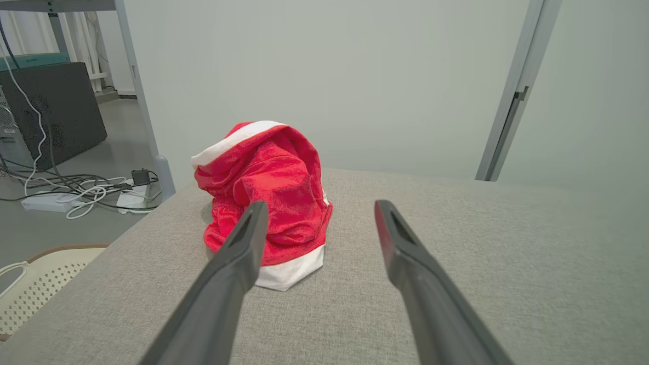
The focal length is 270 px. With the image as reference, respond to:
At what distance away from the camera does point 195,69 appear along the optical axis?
2.363ft

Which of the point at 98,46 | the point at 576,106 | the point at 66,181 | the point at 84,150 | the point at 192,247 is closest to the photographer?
the point at 192,247

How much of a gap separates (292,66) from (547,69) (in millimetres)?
619

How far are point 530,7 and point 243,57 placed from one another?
67.5 cm

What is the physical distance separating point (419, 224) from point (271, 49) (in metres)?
0.575

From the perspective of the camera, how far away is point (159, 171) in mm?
881

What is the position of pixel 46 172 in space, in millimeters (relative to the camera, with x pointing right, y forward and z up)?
(-1333, 1246, 48)

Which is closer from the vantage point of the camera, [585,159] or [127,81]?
[585,159]

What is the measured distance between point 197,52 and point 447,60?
626 millimetres

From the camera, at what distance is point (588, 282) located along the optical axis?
0.246 m

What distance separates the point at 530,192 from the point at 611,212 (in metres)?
0.109

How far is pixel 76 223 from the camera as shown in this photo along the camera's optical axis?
939 millimetres

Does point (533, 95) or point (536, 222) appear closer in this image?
point (536, 222)

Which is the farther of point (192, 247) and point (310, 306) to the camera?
point (192, 247)

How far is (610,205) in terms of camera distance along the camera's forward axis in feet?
1.293

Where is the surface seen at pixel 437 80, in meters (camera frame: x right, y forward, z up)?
(0.280, 0.662, 0.252)

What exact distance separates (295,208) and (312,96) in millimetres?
518

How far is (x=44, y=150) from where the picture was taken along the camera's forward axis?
4.042ft

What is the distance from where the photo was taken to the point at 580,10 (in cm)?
55.7

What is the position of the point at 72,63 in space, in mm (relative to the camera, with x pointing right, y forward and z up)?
(-1331, 1386, 633)

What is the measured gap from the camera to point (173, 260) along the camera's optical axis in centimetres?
27.9

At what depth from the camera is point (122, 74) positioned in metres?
2.858

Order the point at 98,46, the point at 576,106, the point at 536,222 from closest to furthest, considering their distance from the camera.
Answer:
the point at 536,222 → the point at 576,106 → the point at 98,46
